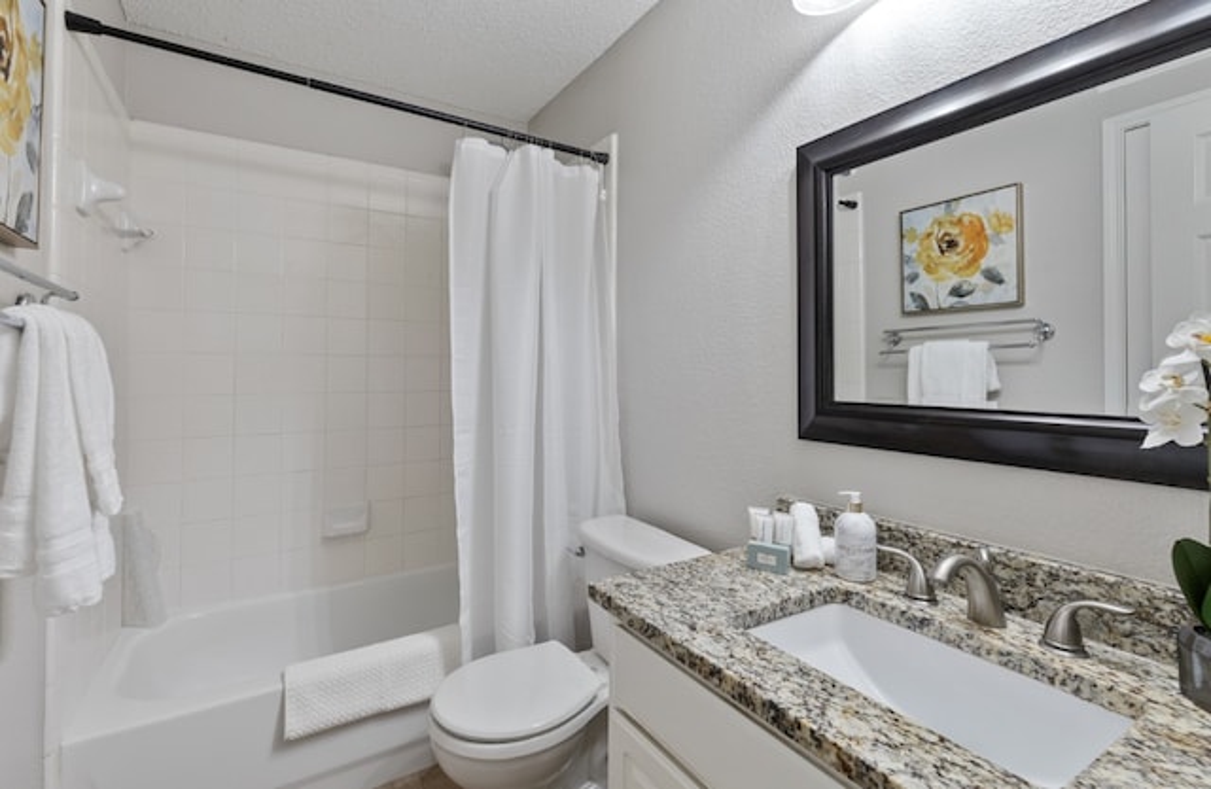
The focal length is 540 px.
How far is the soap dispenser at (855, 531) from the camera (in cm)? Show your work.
Opposite edges: (854, 491), (856, 582)
Actual span: about 17.4 cm
Span in pixels = sqrt((856 - 854)^2 + (582 - 491)^2) = 91 px
Depth = focal length * actual span / span in pixels = 540 * 17.4 / 91 = 103.3 cm
